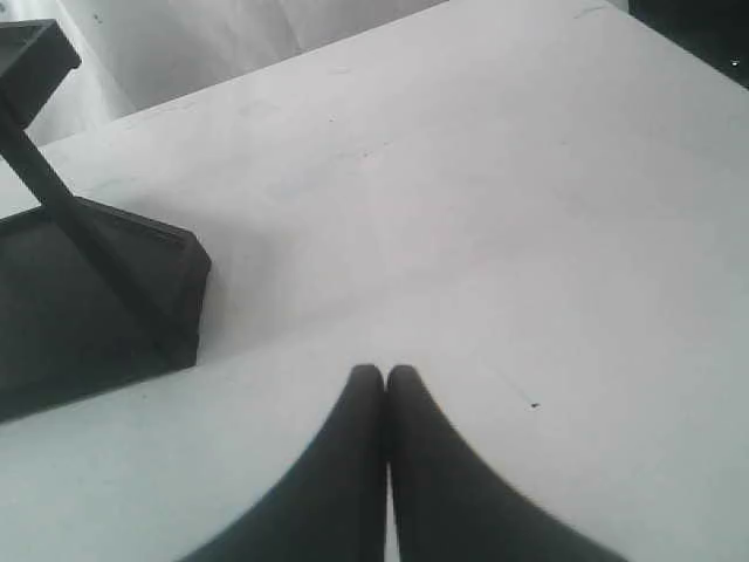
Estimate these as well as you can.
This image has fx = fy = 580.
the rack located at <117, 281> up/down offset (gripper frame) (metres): down by 0.046
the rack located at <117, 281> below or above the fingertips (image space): above
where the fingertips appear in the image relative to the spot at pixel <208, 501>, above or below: above
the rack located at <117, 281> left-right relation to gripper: left
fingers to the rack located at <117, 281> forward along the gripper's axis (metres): 0.181
